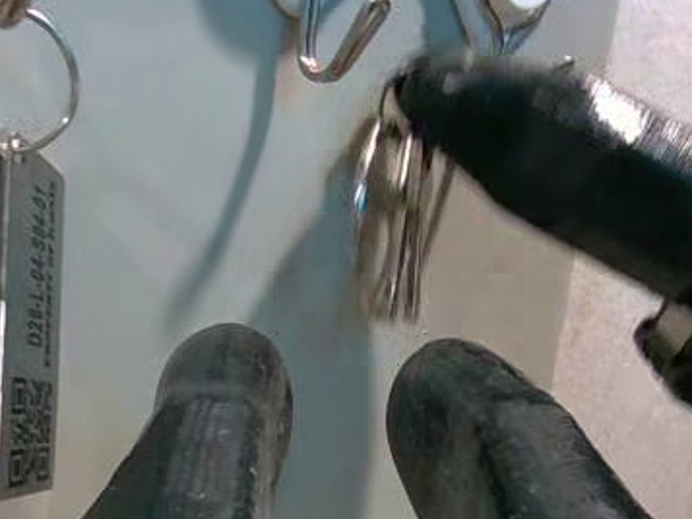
Between the surface at column 532, row 33 and the surface at column 264, row 31, the one that lies farther from the camera is the surface at column 532, row 33.
As far as I can tell, the surface at column 210, row 12 is 13.9 centimetres from the camera.
The straight-line distance between the surface at column 210, row 12 and the surface at column 264, row 31 is 1.3 centimetres.
The surface at column 646, row 128 has a depth from the camera of 15.5 centimetres.
